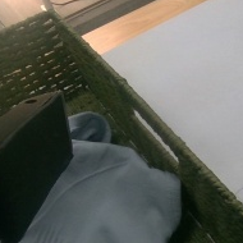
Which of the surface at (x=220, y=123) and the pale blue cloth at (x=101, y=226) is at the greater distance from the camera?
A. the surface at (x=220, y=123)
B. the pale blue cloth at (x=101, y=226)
A
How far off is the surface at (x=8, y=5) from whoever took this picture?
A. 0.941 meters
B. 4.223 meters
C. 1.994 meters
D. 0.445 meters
C
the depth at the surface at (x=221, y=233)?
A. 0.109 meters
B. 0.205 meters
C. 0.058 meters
B
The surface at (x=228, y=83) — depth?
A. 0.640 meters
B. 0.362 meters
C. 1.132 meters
B
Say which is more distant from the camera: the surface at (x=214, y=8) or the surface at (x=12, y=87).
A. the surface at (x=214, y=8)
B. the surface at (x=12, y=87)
A
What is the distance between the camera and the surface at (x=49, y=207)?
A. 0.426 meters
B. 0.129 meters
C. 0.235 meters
C
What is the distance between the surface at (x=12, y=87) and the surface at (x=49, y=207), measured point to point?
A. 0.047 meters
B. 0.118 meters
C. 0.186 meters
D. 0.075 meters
C
